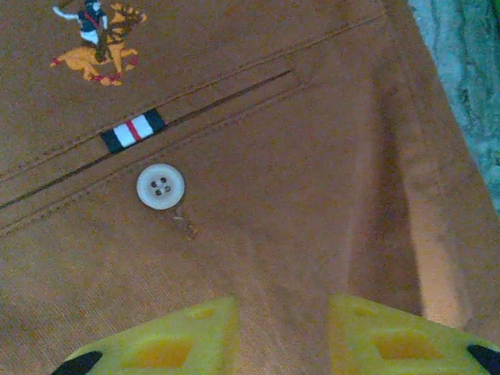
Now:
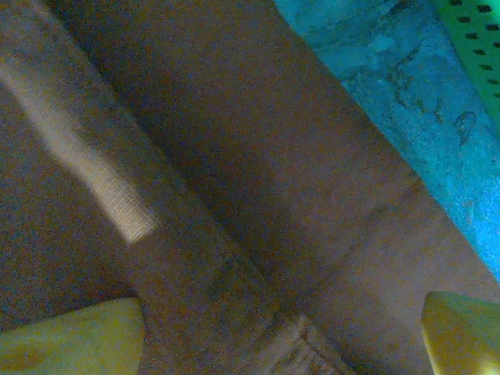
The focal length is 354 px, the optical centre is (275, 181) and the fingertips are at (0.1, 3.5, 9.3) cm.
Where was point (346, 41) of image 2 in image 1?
[496, 194]
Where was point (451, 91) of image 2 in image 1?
out of view
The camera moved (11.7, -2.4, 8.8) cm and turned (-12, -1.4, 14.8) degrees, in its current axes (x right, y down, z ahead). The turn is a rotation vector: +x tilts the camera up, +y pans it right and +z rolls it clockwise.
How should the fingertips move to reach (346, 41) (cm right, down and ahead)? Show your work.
Match in image 1: (496, 194)
Lens distortion: small
Corrected for the turn = (496, 194) rotated by (12, 1.4, -14.8) degrees = (501, 58)
Disparity in x = 501 - 346 = 155 px
Pixels from centre = 501 - 275 = 226 px
Depth = (focal length * move right - pixels from centre * move ahead) / disparity = (354 * 11.7 - 226 * 8.8) / 155 = (4141.8 - 1988.8) / 155 = 2153 / 155 = 13.9 cm
Right of the camera = (x - centre x) * depth / focal length = (346 - 275) * 13.9 / 354 = 2.8 cm
Down from the camera = (y - centre y) * depth / focal length = (41 - 181) * 13.9 / 354 = -5.5 cm
Offset = (right, down, depth) - fingertips = (2.8, -5.5, 13.9) - (0.1, 3.5, 9.3) = (2.7, -9.0, 4.6) cm
Between the fingers? no
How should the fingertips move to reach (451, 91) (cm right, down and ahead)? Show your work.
Match in image 1: out of view, so can't triangulate
Depth: about 15.9 cm
Right of the camera = (x - centre x) * depth / focal length = (451 - 275) * 15.9 / 354 = 7.9 cm
Down from the camera = (y - centre y) * depth / focal length = (91 - 181) * 15.9 / 354 = -4.0 cm
Offset = (right, down, depth) - fingertips = (7.9, -4.0, 15.9) - (0.1, 3.5, 9.3) = (7.8, -7.5, 6.6) cm
Between the fingers? no
